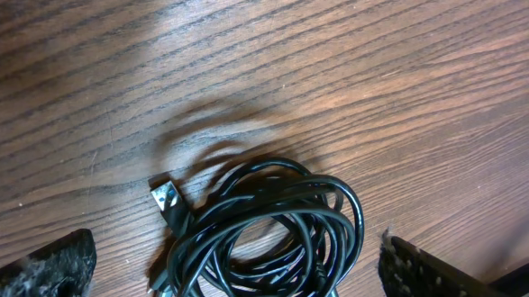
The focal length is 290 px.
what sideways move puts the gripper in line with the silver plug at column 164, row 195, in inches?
left: 1.5
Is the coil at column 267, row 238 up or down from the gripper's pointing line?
down
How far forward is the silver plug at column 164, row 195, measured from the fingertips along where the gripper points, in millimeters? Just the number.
51
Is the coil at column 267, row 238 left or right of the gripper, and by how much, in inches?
right: 0.7
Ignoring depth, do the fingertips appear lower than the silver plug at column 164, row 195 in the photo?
yes
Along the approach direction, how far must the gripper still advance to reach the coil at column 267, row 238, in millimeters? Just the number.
82
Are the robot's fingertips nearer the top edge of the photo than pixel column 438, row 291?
yes
